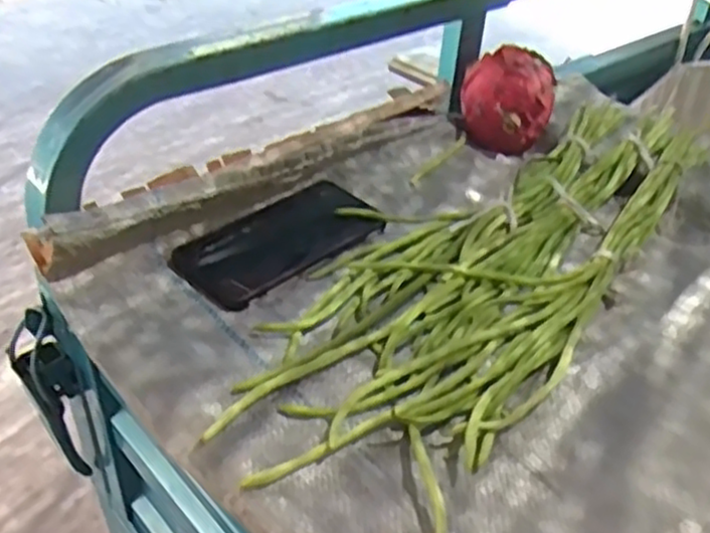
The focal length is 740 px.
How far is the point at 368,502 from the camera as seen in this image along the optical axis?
412mm

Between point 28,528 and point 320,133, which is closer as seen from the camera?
point 320,133

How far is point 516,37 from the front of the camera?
273.8 cm

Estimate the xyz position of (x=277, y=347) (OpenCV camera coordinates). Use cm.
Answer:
(-5.3, 5.5, 50.3)

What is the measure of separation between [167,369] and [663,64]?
907mm

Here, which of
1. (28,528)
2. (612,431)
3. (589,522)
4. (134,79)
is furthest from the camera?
(28,528)

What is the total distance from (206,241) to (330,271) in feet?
0.346

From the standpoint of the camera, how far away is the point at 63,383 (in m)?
0.636

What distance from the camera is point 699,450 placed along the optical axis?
18.22 inches

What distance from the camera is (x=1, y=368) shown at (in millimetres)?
1551

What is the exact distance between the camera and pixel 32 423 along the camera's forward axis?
1.466m

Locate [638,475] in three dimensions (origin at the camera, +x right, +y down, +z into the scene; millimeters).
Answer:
(168, 124, 440)

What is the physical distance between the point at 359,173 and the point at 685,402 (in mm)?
341

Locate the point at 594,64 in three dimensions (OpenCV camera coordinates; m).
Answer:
(0.309, -0.260, 0.956)

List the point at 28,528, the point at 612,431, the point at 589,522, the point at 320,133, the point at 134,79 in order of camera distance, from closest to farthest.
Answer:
the point at 589,522 → the point at 612,431 → the point at 134,79 → the point at 320,133 → the point at 28,528

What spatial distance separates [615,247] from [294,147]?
0.927 ft

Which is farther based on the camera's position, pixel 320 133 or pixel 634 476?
pixel 320 133

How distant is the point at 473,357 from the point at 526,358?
1.40 inches

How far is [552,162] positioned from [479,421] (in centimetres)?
34.1

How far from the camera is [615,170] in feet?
2.291

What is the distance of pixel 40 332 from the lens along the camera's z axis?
60.6 cm

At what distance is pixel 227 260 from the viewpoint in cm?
70.4
